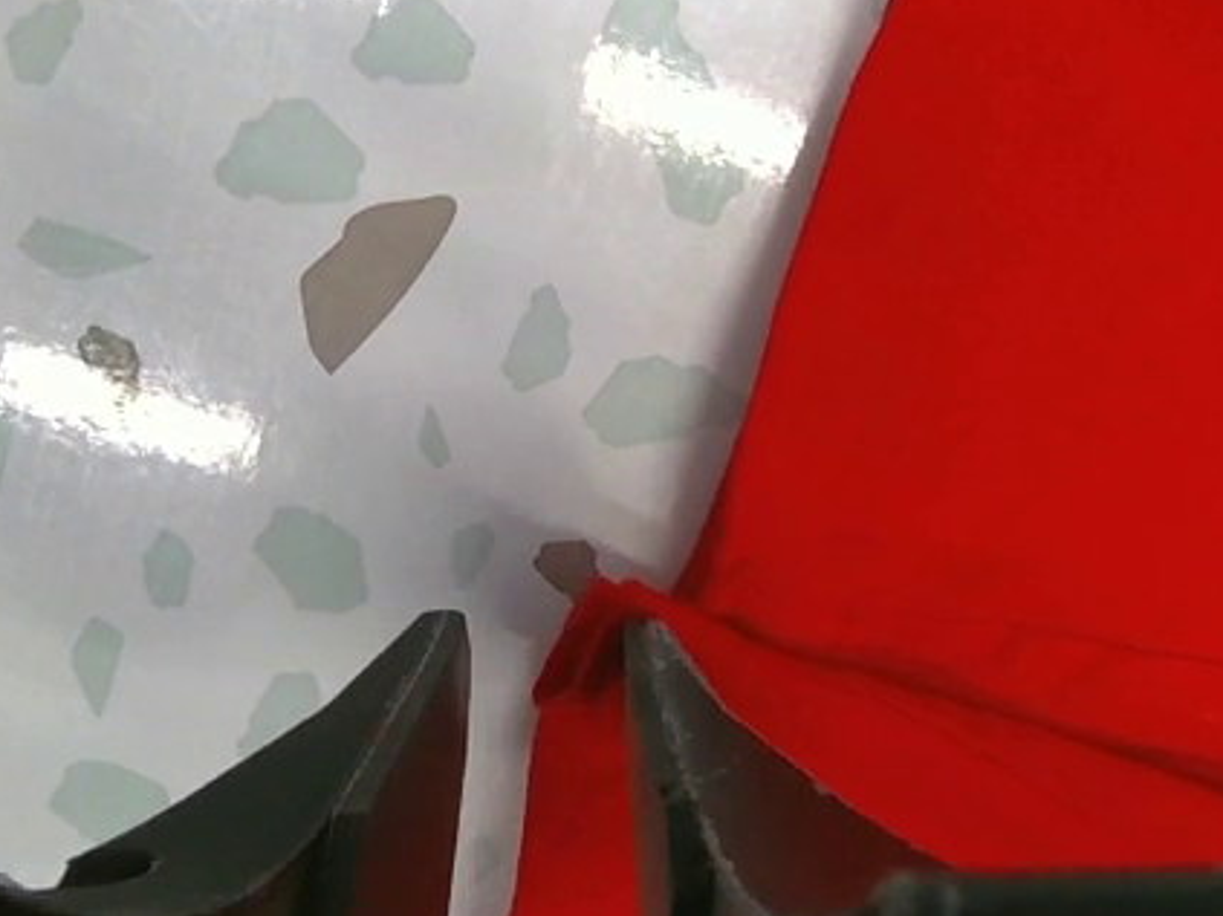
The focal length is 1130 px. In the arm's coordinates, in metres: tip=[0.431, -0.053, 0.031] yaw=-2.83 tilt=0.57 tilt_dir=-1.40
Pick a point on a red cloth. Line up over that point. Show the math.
Red cloth: pixel (1103, 559)
Going straight down, the gripper lands at: (537, 591)
Error right in the image ≈ 0.085 m
Error up in the image ≈ 0.003 m
Image right, in the arm's axes = (cos(yaw), sin(yaw)) = (cos(-2.83), sin(-2.83)) = (-0.952, -0.307)
Image up, in the arm's axes = (-sin(yaw), cos(yaw)) = (0.307, -0.952)
Move = error right × image right + error up × image up = 0.085 × (-0.952, -0.307) + 0.003 × (0.307, -0.952) = (-0.080, -0.029) m
Goal = tip + move = (0.431, -0.053) + (-0.080, -0.029) = (0.351, -0.082) m
Distance to move = √((-0.080)² + (-0.029)²) = 0.085 m
Lined up already (within 0.02 m)? 0.085 ≥ 0.02, so no
